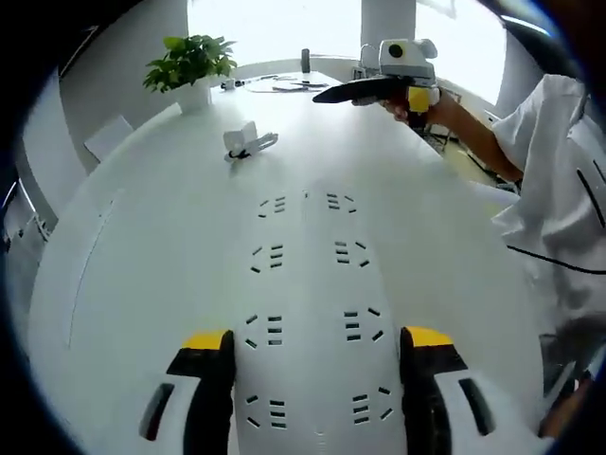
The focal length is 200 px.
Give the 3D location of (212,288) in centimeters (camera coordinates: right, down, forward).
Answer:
(-7.9, 4.0, 14.1)

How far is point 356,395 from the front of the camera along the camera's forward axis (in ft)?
0.226

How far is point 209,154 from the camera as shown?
0.277m

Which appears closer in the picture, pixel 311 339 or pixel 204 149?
pixel 311 339

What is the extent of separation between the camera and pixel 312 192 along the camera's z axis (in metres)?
0.153

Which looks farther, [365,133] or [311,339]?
[365,133]

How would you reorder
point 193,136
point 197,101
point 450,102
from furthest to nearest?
1. point 197,101
2. point 193,136
3. point 450,102

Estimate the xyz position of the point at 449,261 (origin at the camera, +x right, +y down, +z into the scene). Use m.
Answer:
(0.125, 0.021, 0.150)

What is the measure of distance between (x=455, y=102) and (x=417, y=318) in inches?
12.58

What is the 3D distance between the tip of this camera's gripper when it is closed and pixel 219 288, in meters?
0.073

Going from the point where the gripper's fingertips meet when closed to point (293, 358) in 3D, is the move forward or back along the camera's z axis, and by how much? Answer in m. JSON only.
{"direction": "back", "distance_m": 0.042}

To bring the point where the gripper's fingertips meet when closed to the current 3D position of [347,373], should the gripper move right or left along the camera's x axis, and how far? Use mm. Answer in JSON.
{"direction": "right", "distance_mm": 19}

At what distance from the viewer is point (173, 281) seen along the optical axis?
5.66 inches

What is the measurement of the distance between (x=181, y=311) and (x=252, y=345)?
81 millimetres

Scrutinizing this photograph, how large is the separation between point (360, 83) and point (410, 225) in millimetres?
203

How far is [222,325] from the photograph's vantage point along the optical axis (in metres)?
0.124

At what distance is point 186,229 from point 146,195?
14.6 centimetres

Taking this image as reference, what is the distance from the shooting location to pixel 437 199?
19.9cm

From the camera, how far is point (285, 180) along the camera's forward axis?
0.220 m

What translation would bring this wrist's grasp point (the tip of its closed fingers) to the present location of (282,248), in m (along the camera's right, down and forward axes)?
(-0.016, -0.044, 0.000)

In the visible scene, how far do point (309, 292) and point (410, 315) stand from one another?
80 millimetres

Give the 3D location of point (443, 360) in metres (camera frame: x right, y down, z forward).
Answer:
(0.057, 0.053, 0.061)

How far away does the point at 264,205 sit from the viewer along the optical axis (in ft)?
0.510

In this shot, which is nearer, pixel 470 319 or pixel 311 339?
pixel 311 339

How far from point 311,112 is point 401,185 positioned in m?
0.298

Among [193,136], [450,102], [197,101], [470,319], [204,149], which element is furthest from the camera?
[197,101]

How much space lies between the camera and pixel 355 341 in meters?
0.091
